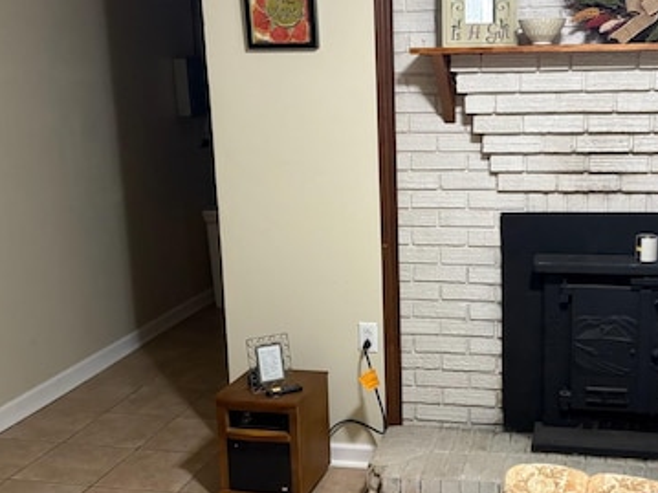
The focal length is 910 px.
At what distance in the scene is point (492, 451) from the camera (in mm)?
3085

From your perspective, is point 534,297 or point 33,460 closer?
point 534,297

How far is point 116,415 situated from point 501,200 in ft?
6.72

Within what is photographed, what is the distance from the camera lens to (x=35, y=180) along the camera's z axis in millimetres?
4263

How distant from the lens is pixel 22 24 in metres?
4.17

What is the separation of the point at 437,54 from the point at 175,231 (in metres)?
2.88

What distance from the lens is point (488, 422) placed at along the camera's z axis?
3303 millimetres

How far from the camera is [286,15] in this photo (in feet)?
10.5

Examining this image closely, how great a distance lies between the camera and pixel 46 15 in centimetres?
433

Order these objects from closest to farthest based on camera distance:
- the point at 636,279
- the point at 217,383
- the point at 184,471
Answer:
the point at 636,279, the point at 184,471, the point at 217,383

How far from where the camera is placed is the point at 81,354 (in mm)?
4613

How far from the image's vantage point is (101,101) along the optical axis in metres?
4.76

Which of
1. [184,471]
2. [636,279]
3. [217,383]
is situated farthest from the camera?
[217,383]

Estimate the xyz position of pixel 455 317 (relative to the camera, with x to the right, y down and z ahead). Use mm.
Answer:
(459, 260, 3265)

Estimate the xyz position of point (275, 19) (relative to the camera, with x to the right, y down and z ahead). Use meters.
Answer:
(-0.18, -0.79, 3.21)

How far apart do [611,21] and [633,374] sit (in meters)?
1.17

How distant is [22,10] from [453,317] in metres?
2.38

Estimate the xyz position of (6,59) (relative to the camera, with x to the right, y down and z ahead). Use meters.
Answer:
(-1.38, -0.80, 4.08)

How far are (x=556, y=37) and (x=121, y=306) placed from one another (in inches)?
115

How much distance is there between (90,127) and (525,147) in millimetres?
2468

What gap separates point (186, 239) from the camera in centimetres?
561

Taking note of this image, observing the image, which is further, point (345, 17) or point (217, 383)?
point (217, 383)
